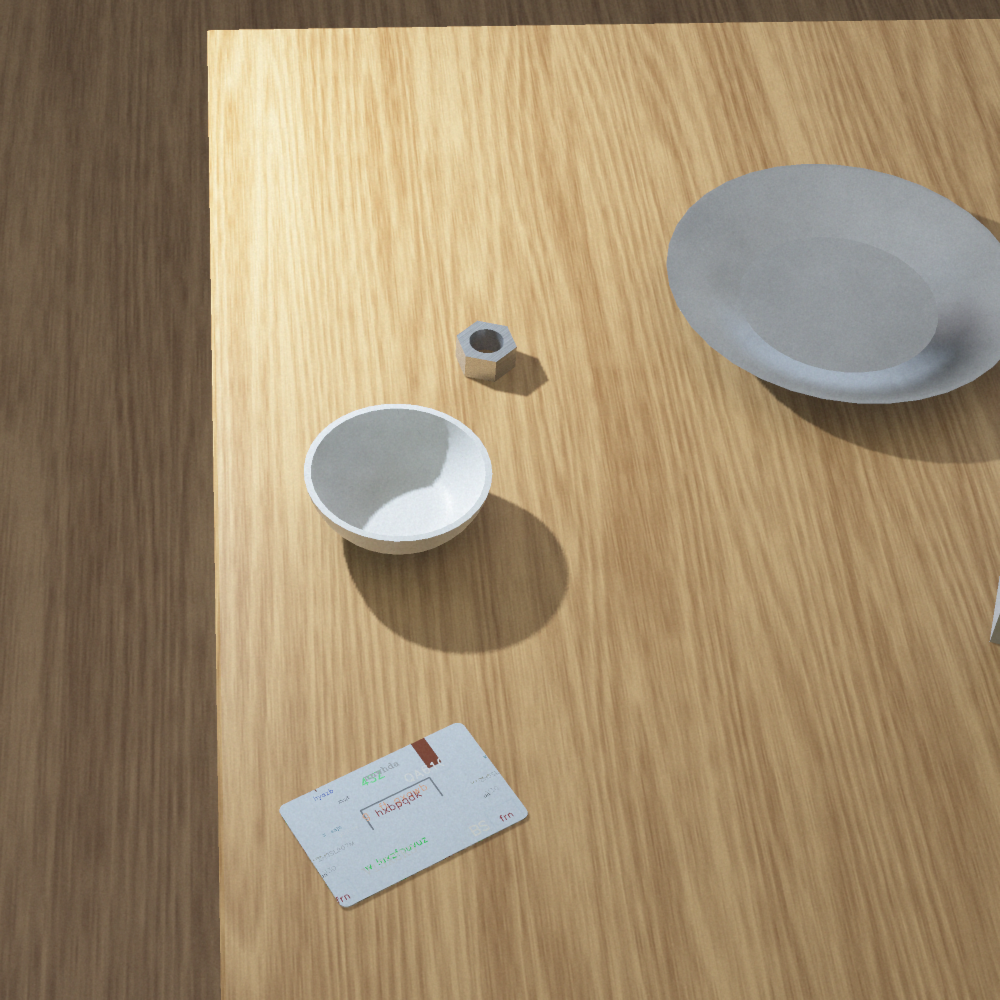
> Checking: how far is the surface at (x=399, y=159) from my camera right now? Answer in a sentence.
I'd estimate 112.8 centimeters.
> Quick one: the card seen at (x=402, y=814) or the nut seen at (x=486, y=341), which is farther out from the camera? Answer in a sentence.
It's the nut.
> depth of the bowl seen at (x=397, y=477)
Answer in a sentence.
I'd say 96.7 centimeters.
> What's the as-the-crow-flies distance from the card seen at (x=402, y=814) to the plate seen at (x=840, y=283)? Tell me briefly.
Around 38.7 centimeters.
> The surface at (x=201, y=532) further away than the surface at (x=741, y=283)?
yep
